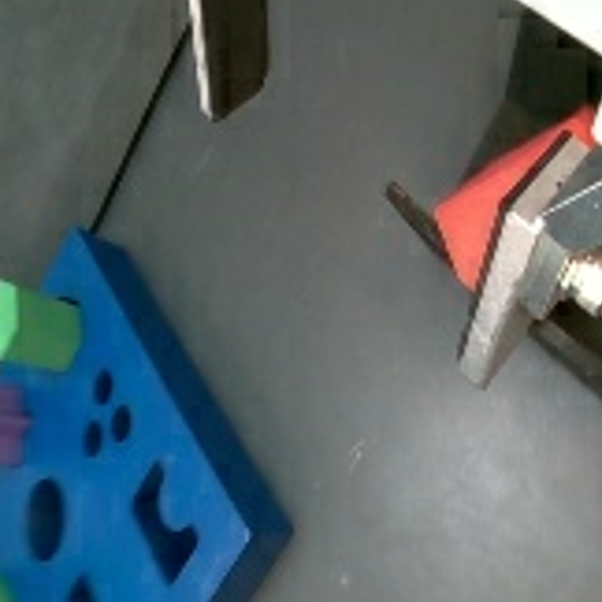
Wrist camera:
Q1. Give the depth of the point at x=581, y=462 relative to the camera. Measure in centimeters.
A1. ~29.0 centimeters

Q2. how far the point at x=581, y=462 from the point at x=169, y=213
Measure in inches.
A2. ~12.4 inches

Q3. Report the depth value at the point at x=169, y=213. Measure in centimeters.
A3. ~45.5 centimeters

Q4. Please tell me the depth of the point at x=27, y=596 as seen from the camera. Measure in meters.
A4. ~0.397 meters

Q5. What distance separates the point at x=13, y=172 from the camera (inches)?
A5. ~18.3 inches

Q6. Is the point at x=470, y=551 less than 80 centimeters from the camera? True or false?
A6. true

